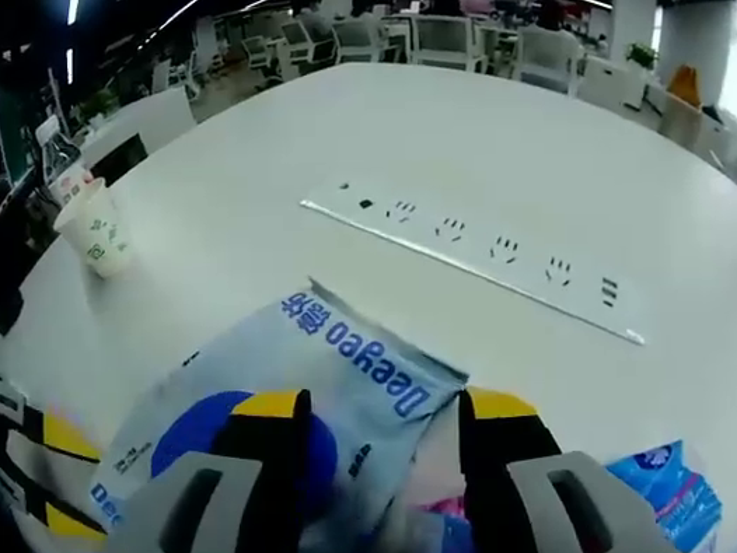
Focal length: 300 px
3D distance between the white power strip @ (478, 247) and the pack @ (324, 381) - 138mm
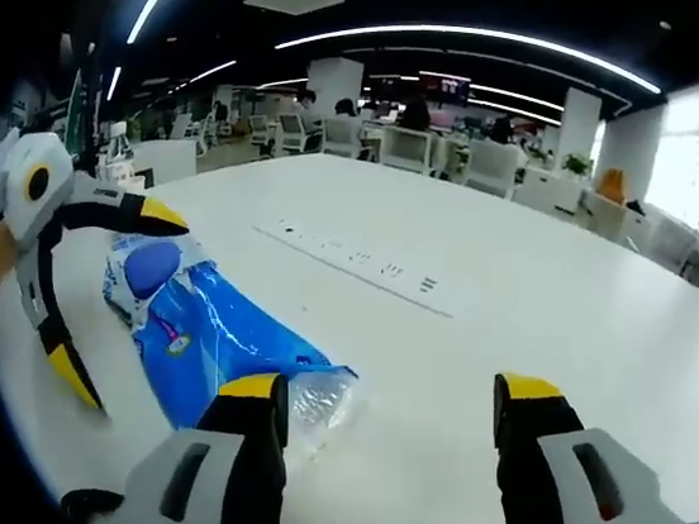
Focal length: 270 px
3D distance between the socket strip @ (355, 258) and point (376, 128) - 2788mm
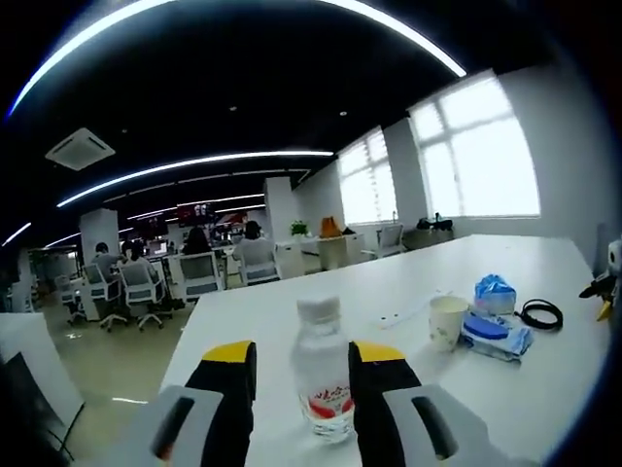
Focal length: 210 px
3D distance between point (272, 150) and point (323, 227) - 1951mm
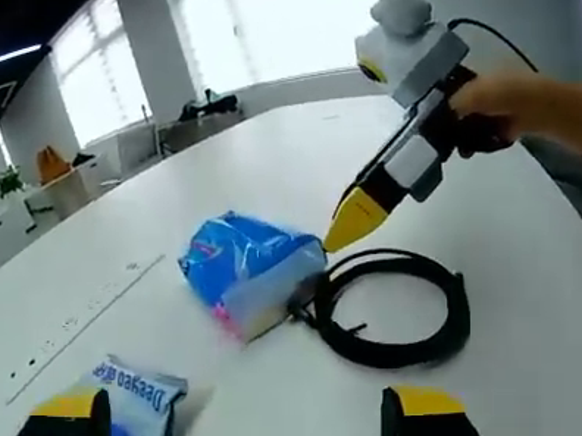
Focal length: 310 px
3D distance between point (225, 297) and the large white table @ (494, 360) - 213mm
